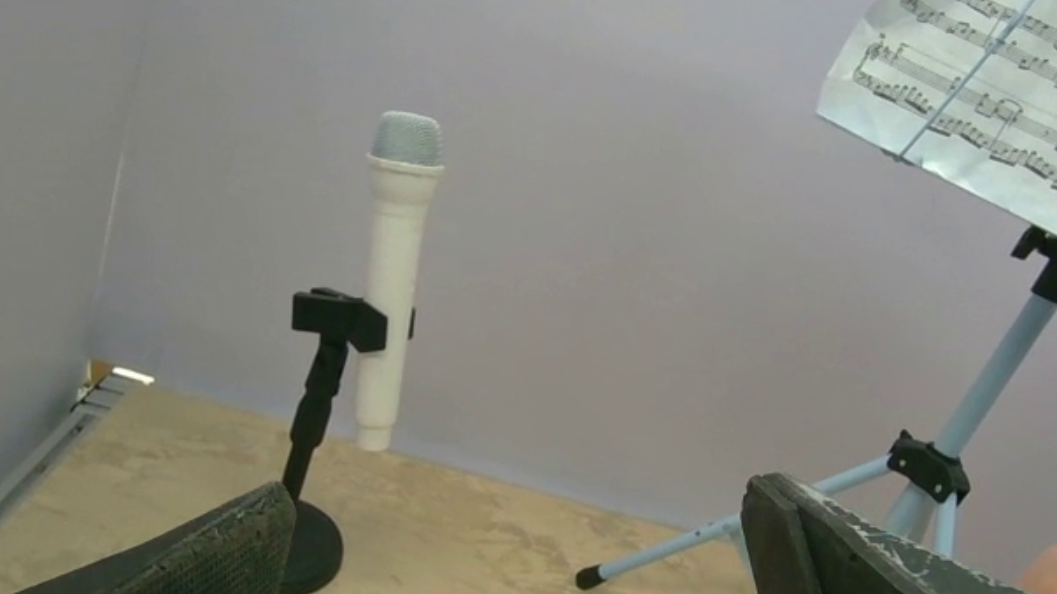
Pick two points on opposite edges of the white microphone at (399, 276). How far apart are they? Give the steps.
True size: about 22.0 cm
Edge pixels: (391, 432), (408, 114)
Size in the image = sqrt((408 - 391)^2 + (432 - 114)^2) = 318 px
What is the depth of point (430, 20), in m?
0.66
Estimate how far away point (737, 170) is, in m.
0.74
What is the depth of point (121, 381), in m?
0.74
